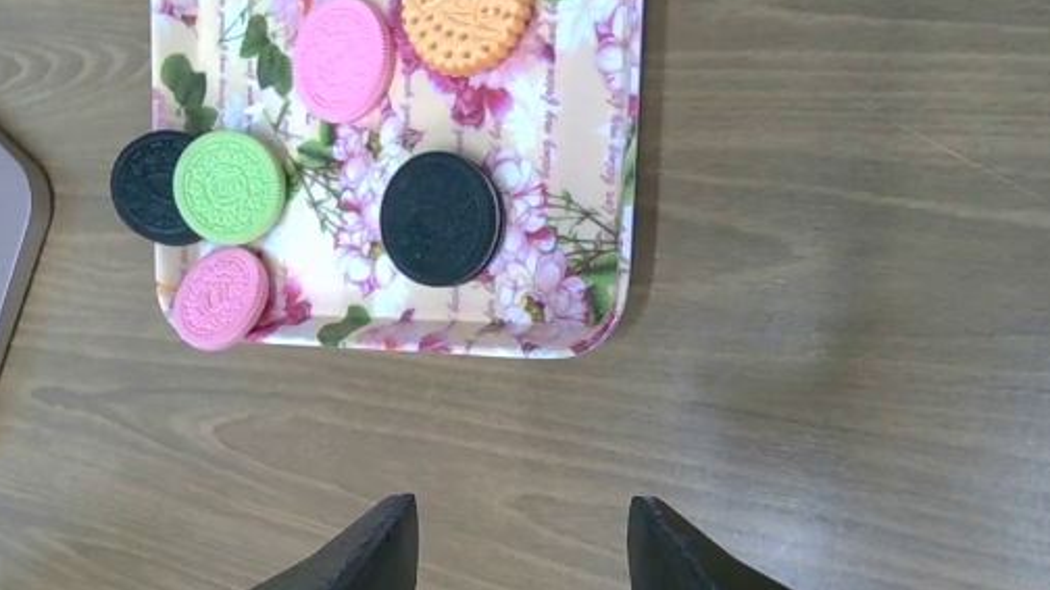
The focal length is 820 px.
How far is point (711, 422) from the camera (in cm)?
26.0
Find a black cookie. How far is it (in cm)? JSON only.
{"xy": [442, 209], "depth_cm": 28.0}
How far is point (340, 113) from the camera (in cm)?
30.4
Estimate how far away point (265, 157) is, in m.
0.317
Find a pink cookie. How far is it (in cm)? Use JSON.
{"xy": [344, 42], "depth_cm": 29.8}
